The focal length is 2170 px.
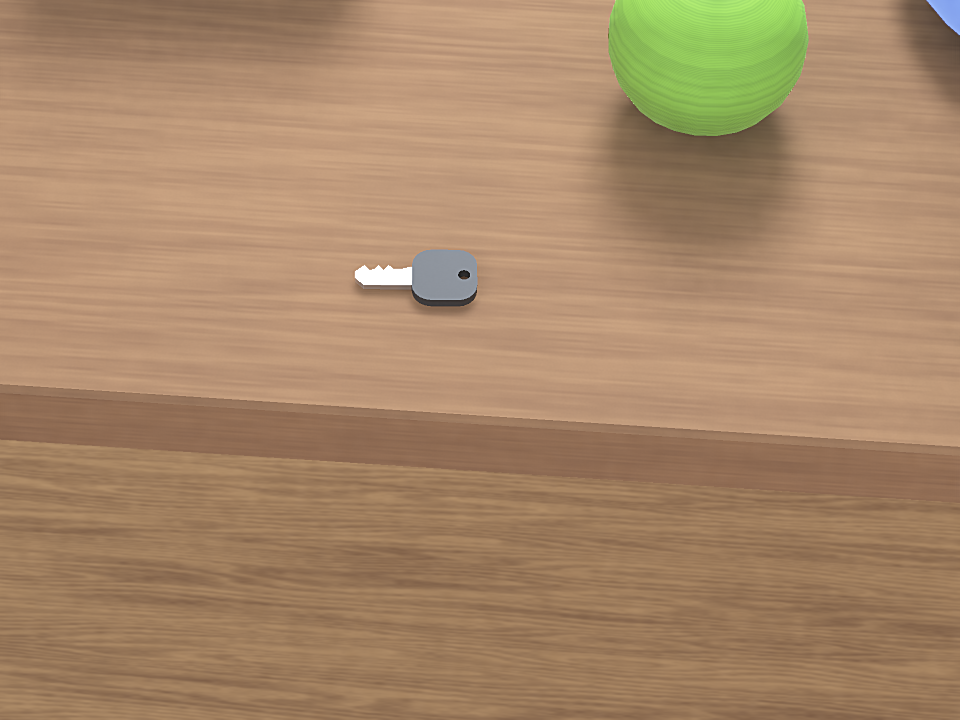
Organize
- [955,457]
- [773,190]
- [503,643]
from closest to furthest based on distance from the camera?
1. [955,457]
2. [773,190]
3. [503,643]

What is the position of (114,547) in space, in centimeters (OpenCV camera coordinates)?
(-26.8, 13.8, 158.9)

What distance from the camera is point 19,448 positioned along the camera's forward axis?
164.1cm

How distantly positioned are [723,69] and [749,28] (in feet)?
0.052

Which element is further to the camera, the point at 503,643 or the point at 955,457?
the point at 503,643

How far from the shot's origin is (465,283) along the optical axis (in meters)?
0.709

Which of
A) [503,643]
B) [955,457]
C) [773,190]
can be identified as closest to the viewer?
[955,457]

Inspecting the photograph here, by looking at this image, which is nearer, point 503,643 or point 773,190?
point 773,190

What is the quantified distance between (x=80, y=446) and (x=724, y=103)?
3.320 ft

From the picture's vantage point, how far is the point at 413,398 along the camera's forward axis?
685 millimetres

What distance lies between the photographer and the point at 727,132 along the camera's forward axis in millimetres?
739

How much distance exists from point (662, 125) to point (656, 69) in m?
0.030

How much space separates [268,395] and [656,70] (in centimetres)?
16.8

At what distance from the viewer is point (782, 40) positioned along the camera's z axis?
717mm

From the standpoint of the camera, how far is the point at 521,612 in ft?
5.129

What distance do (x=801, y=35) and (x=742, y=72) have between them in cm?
2.8

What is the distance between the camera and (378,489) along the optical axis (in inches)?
63.99

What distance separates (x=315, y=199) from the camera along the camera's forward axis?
0.735 meters

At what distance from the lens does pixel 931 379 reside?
69.4cm

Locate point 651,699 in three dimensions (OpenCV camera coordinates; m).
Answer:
(0.121, 0.239, 1.523)

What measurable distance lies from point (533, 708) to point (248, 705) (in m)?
0.199

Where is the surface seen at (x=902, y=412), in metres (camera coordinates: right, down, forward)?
(0.134, 0.017, 0.686)
